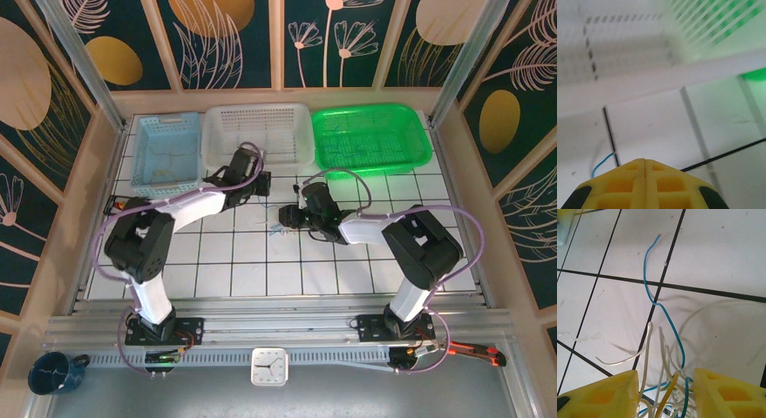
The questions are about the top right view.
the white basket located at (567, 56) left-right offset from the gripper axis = left by 82 mm
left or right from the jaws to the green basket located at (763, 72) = right
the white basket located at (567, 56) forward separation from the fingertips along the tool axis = 122 mm
